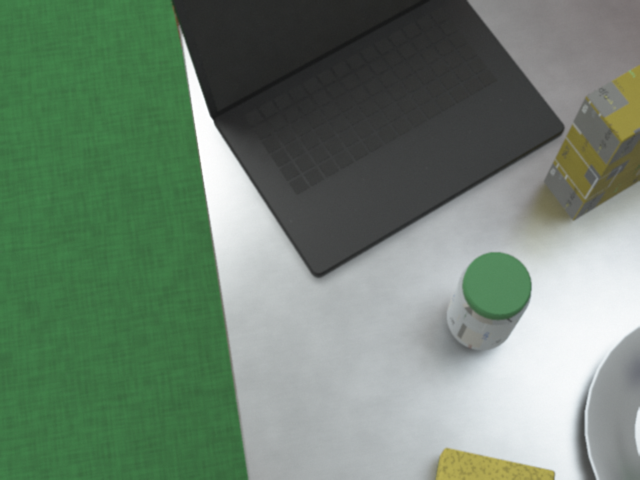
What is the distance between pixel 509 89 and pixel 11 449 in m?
1.112

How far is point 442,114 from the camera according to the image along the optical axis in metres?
1.188

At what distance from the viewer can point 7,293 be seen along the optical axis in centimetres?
194.0

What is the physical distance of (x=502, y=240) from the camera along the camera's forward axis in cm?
114.9

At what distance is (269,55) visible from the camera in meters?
1.158

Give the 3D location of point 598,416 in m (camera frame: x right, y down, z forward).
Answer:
(0.275, 0.175, 1.064)

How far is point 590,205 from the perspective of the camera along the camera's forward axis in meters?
1.136

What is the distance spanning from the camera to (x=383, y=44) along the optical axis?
121.8cm

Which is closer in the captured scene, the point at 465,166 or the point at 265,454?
the point at 265,454

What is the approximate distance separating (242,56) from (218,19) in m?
0.067

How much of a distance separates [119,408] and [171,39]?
737 mm

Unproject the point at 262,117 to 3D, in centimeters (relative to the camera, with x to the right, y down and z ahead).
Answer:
(-6.3, -13.5, 118.6)

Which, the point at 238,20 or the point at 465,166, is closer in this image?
the point at 238,20

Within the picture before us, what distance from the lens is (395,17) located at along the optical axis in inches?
48.31

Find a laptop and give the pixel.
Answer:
(360,110)

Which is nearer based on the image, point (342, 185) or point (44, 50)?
point (342, 185)

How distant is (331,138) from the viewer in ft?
3.863

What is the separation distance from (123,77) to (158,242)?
13.90 inches
